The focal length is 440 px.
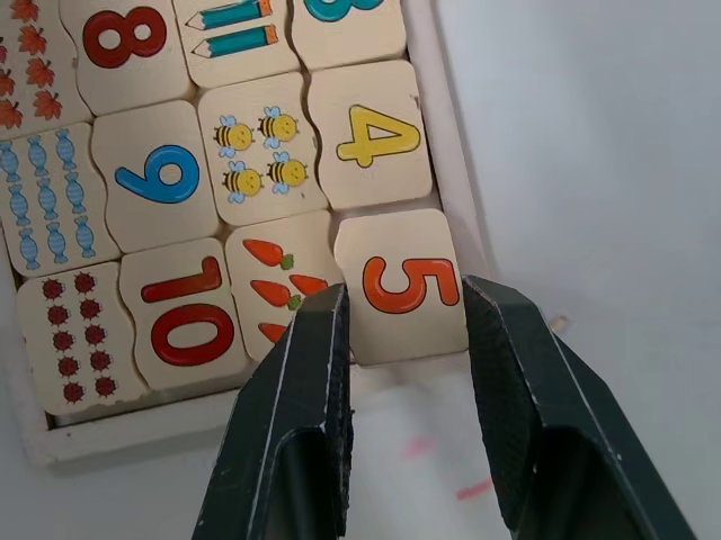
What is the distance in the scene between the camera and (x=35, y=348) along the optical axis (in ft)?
0.381

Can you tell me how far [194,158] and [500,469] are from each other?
0.326 feet

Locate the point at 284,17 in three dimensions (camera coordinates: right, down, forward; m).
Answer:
(-0.019, -0.064, 0.113)

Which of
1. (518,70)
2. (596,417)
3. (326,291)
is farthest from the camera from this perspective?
(518,70)

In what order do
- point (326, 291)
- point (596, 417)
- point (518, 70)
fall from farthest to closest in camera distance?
point (518, 70) > point (326, 291) > point (596, 417)

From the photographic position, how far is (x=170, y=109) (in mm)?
113

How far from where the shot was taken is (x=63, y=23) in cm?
11.3

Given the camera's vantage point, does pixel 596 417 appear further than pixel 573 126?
No

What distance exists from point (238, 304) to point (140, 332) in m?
0.027

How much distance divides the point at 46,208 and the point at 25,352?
0.039 meters

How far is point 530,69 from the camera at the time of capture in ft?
0.391

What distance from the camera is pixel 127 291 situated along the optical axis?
0.115 meters

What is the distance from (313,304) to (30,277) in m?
0.082

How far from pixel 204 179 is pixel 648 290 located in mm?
124

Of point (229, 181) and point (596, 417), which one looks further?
point (229, 181)

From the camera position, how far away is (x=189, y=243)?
11.4cm

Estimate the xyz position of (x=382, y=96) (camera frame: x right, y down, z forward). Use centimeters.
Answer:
(0.6, -4.4, 11.3)

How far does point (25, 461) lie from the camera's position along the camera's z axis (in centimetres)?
12.1

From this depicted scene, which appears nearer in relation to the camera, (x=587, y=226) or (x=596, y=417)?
(x=596, y=417)

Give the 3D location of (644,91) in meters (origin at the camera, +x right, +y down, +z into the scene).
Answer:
(0.078, -0.048, 0.120)

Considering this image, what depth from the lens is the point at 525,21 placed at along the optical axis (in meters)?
0.119

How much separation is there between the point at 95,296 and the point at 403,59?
102 mm

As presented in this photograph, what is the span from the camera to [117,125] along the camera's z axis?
0.113 meters
